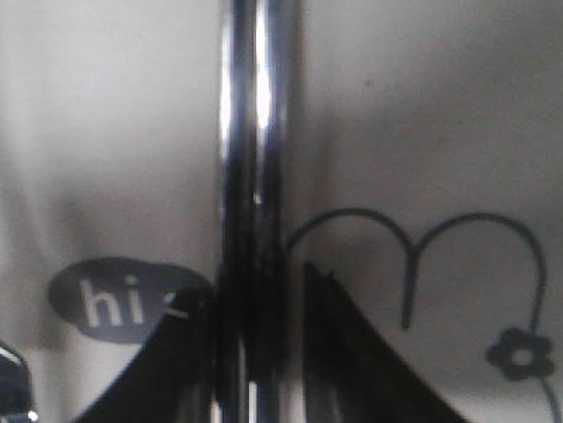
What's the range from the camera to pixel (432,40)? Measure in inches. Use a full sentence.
The camera is separated from pixel (432,40) by 4.3 in.
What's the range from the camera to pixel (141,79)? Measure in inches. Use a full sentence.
The camera is separated from pixel (141,79) by 4.5 in.
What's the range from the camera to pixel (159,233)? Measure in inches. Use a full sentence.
The camera is separated from pixel (159,233) by 4.9 in.
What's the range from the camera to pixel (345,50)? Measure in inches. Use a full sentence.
The camera is separated from pixel (345,50) by 4.4 in.
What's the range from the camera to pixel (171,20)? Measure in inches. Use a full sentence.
The camera is separated from pixel (171,20) by 4.3 in.
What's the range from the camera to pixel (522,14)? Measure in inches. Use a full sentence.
The camera is separated from pixel (522,14) by 4.3 in.
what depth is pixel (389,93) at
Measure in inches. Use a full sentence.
Pixel (389,93) has a depth from the camera of 4.5 in.
